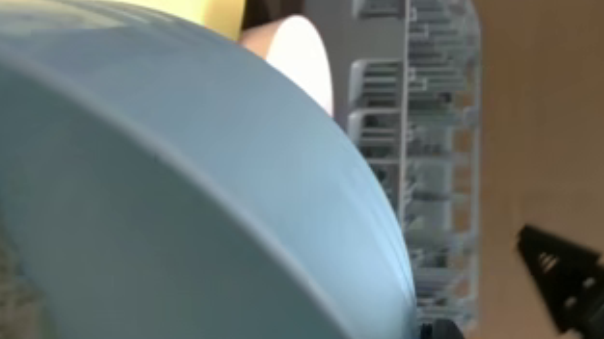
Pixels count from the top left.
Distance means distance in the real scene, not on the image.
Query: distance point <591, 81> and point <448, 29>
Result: 0.352 m
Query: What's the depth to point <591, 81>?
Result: 1.022 m
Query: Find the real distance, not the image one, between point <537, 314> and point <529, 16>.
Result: 0.527 m
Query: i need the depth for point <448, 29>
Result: 0.842 m
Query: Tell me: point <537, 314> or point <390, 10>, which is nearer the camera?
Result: point <390, 10>
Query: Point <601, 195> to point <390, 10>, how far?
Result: 0.692 m
